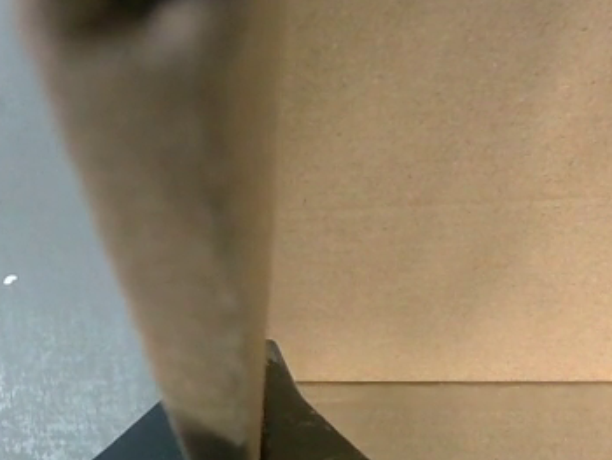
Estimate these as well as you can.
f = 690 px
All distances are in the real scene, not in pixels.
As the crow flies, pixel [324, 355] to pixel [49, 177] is ten centimetres.
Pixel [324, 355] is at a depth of eighteen centimetres.
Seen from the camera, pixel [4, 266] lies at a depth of twenty centimetres.
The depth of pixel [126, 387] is nineteen centimetres.
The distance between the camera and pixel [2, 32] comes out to twenty-one centimetres.
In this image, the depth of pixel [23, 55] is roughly twenty-one centimetres.
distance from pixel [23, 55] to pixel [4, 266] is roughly seven centimetres
